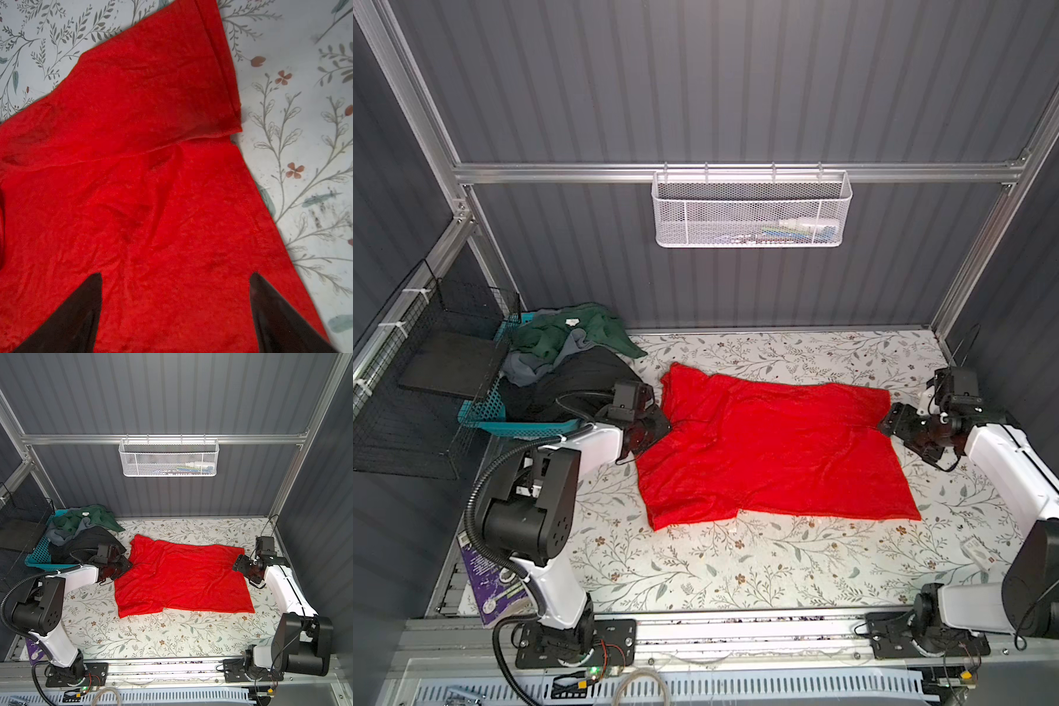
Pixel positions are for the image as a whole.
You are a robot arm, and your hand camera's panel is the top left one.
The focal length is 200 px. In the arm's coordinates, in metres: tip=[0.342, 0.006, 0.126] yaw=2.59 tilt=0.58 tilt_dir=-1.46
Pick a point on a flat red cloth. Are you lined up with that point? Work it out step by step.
Flat red cloth: pixel (117, 183)
Where the gripper would land: (215, 223)
Gap right in the picture: about -0.118 m
Gap up in the picture: about 0.035 m
Picture right, in the arm's axes = (cos(yaw), sin(yaw)) = (cos(2.59), sin(2.59)) = (-0.852, 0.524)
Picture up, in the arm's axes = (-sin(yaw), cos(yaw)) = (-0.524, -0.852)
Move = gap right * picture right + gap up * picture up = -0.118 * (-0.852, 0.524) + 0.035 * (-0.524, -0.852) = (0.082, -0.092) m
Goal = tip + move = (0.342, 0.006) + (0.082, -0.092) = (0.424, -0.086) m
Length of the move = sqrt(0.082^2 + (-0.092)^2) = 0.123 m
Lined up (within 0.02 m)? 0.123 >= 0.02, so no
